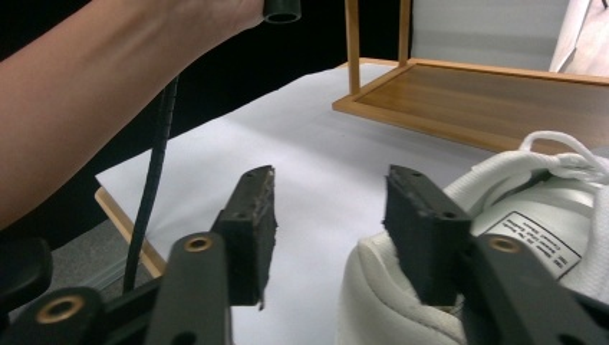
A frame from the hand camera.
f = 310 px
Q: does pixel (300,155) sit further than 30 cm away from the lens
Return JSON.
A: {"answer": true}
Q: Tell me the distance between pixel (282,189) and pixel (402,174). Report lengths in cm. Return JSON.
A: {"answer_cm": 24.2}
Q: Report the depth value at pixel (52,46). Report lengths in cm. Return JSON.
A: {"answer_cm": 19.5}
Q: Of pixel (282,189) and pixel (402,174), which lies nearer to the camera? Return JSON.
A: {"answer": "pixel (402,174)"}
Q: Say how far pixel (151,240) is from pixel (52,46). Report lengths in cm. Return JSON.
A: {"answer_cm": 18.0}
Q: Is pixel (568,210) nearer the camera than pixel (323,35) is? Return JSON.
A: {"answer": true}
